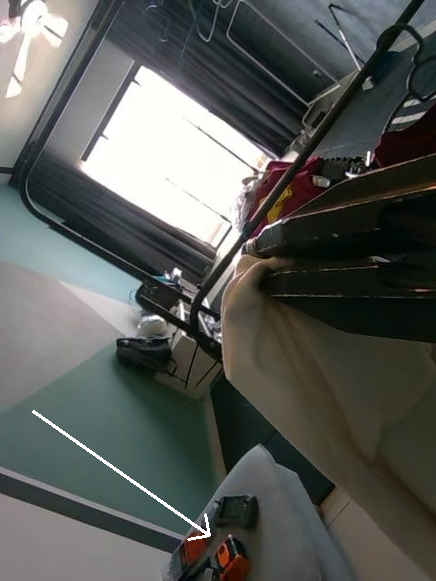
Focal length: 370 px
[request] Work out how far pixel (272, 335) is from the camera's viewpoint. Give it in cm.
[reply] 10.4 cm
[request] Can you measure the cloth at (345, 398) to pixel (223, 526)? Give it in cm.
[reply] 115.0 cm
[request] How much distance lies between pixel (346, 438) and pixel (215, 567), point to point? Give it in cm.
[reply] 112.0 cm
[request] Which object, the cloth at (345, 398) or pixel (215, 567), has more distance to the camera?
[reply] pixel (215, 567)
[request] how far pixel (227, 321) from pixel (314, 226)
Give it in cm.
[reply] 4.2 cm
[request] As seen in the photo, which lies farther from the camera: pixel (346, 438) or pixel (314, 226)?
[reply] pixel (346, 438)
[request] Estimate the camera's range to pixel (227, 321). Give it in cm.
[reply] 10.8 cm
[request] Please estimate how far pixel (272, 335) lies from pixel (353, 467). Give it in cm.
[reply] 4.3 cm
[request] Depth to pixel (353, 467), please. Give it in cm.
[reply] 10.3 cm
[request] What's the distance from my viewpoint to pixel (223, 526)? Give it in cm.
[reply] 105.1 cm
